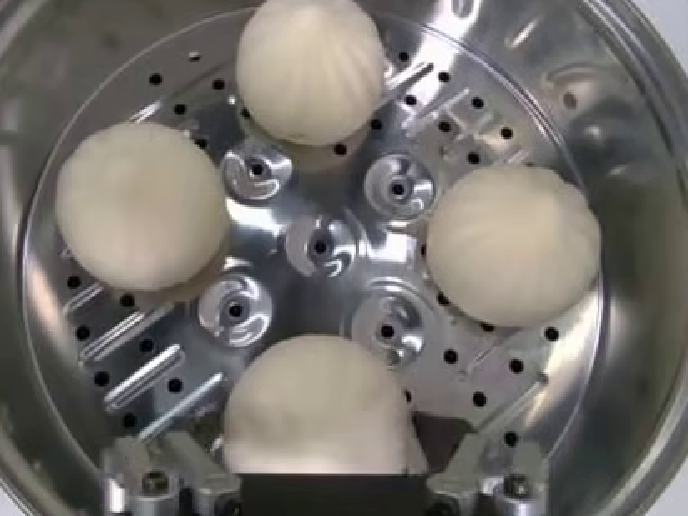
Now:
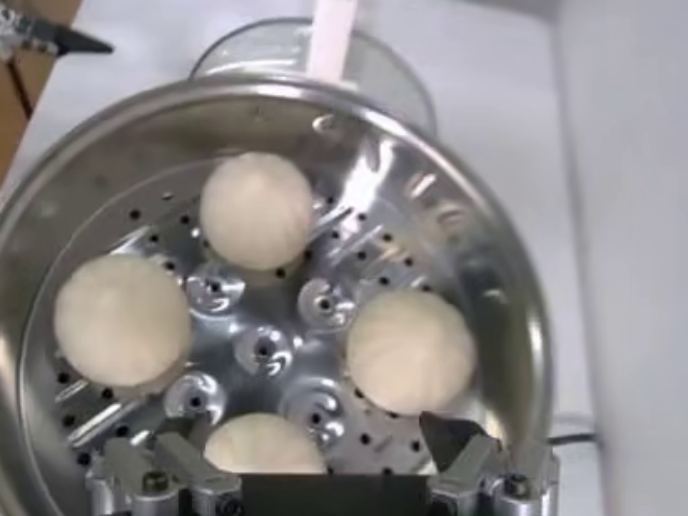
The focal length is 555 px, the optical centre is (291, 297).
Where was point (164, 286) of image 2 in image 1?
[192, 164]
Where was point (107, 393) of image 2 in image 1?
[127, 300]
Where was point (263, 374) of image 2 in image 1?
[320, 277]
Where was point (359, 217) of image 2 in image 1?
[441, 78]
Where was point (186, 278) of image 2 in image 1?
[221, 156]
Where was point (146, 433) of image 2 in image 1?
[175, 349]
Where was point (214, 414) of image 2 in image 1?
[260, 324]
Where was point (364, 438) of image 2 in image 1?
[450, 355]
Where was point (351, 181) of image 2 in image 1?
[430, 30]
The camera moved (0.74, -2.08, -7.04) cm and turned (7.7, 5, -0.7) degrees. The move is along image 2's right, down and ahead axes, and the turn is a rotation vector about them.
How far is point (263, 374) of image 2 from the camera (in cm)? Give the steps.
Match in image 1: (320, 277)
Lens distortion: small
Without the rotation = (320, 277) rotated by (-7.7, -5, 0.7) degrees = (271, 352)
Disparity in y = 352 − 374 = -22 px
Pixels from centre = 352 − 297 = 55 px
Depth = (focal length × move down − pixels from centre × move ahead) ÷ disparity = (555 × (-2.08) − 55 × (-7.04)) ÷ (-22) = (-1154.4 − (-387.2)) ÷ (-22) = -767.2 ÷ (-22) = 34.9 cm
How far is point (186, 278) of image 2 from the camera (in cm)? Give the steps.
Match in image 1: (221, 156)
Lens distortion: small
Without the rotation = (221, 156) rotated by (-7.7, -5, 0.7) degrees = (175, 231)
Disparity in y = 231 − 278 = -47 px
Pixels from centre = 231 − 297 = -66 px
Depth = (focal length × move down − pixels from centre × move ahead) ÷ disparity = (555 × (-2.08) − (-66) × (-7.04)) ÷ (-47) = (-1154.4 − 464.64) ÷ (-47) = -1619.04 ÷ (-47) = 34.4 cm
